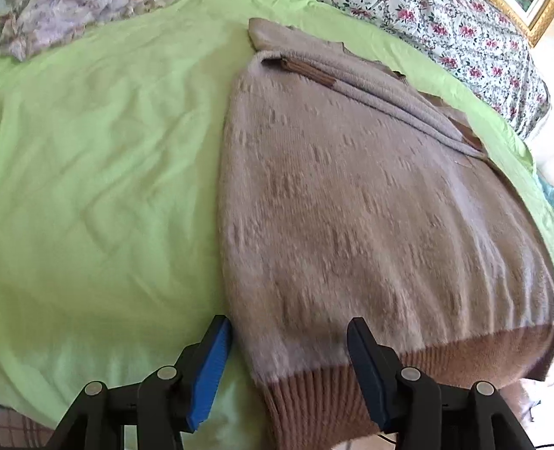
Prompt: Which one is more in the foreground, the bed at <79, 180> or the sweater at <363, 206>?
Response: Between the bed at <79, 180> and the sweater at <363, 206>, the lens is nearest to the bed.

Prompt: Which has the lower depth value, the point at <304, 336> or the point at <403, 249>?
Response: Of the two, the point at <304, 336> and the point at <403, 249>, the one nearest the camera is the point at <304, 336>.

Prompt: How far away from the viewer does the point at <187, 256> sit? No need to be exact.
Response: The photo places the point at <187, 256> at a depth of 14 cm.

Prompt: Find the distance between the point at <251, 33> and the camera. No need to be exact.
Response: Measured from the camera, the point at <251, 33> is 34 cm away.

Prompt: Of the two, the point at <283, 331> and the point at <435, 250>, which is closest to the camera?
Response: Between the point at <283, 331> and the point at <435, 250>, the lens is nearest to the point at <283, 331>.

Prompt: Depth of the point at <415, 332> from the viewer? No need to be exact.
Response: Along the camera's viewing axis, the point at <415, 332> is 14 cm out.

